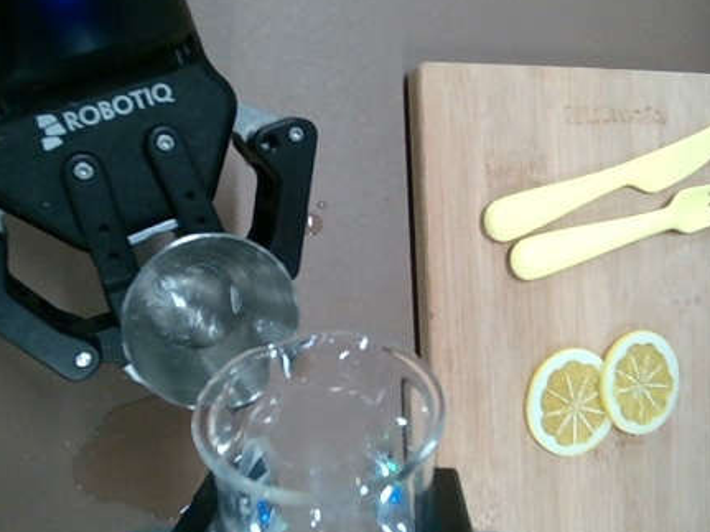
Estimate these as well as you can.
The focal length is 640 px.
Of the two, point (27, 231) and point (392, 160), which is closest to the camera?
point (27, 231)
So which is further, point (71, 465) or point (684, 348)?
point (684, 348)
Which of point (415, 402) and point (560, 74) is at the front, depth-wise?
point (415, 402)
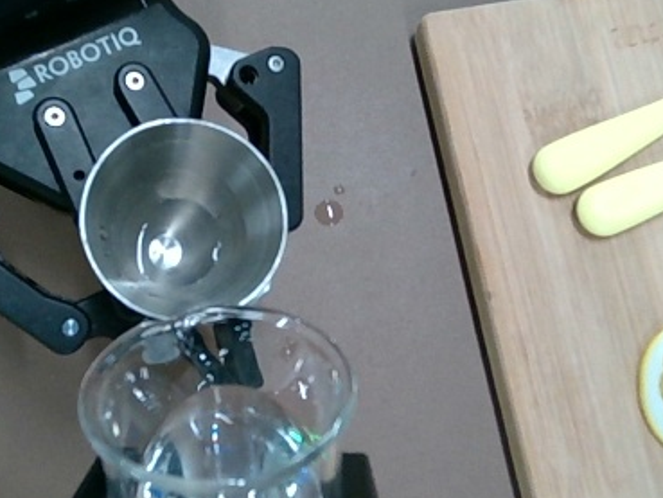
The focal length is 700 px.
Of the two, point (574, 250) and point (45, 106), which is closest to the camera?
point (45, 106)
So which is further, point (345, 225) or point (257, 281)?
point (345, 225)
Which of point (60, 103) and point (29, 346) is at the front, depth-wise?
point (60, 103)
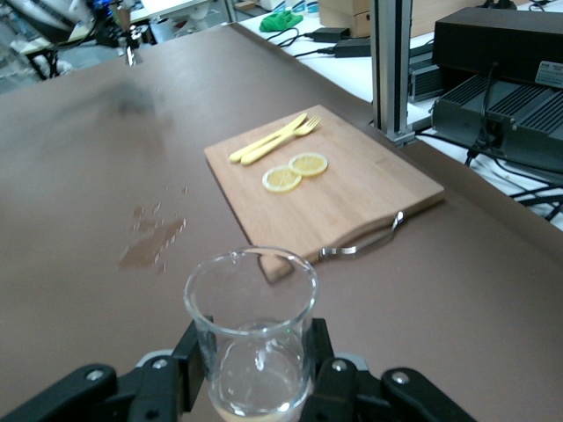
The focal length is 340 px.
Of the two, point (533, 380) and point (25, 117), which is closest to the camera?
point (533, 380)
So which is further, point (523, 51) or point (146, 338)?
point (523, 51)
Which of point (96, 80) and point (428, 166) is at the front, depth-wise?
point (428, 166)
